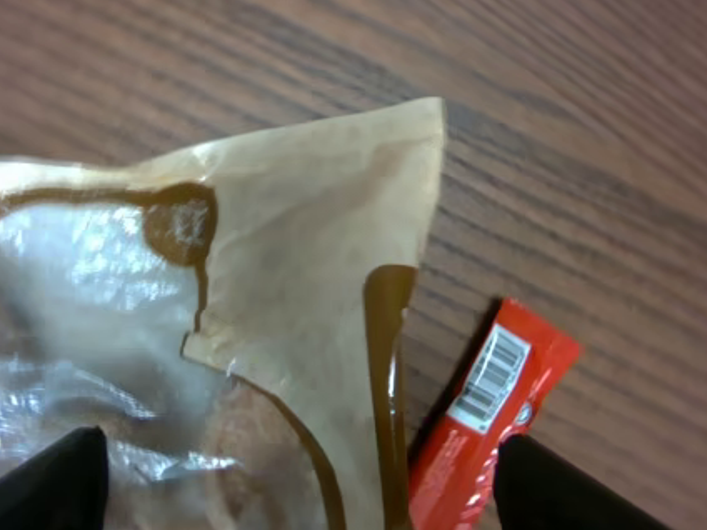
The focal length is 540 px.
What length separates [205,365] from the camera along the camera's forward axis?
166mm

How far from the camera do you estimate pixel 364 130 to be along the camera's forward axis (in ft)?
0.558

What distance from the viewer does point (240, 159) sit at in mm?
164

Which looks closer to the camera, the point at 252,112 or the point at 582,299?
the point at 252,112

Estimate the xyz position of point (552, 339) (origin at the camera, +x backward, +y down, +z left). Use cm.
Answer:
(-17.8, 2.4, -6.3)

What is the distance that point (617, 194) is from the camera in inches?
7.37

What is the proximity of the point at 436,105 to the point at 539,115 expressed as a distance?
35 millimetres

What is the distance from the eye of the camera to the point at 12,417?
156 millimetres

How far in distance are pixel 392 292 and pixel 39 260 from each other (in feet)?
0.358

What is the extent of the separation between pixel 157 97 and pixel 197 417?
9.9 cm

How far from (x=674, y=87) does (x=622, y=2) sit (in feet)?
0.109

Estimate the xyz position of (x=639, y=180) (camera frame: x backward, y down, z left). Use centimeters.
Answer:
(-18.8, -2.8, -9.5)

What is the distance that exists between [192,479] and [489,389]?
98 millimetres

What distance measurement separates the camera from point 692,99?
0.190 meters

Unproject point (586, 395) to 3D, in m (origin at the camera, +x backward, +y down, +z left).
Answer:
(-0.190, 0.044, -0.078)

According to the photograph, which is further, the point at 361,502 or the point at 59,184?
the point at 361,502

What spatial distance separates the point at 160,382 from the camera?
0.537 feet

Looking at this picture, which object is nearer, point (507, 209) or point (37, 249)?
point (37, 249)

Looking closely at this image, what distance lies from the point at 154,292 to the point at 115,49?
0.074 m

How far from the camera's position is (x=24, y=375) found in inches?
6.14

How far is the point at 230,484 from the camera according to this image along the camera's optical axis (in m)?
0.170
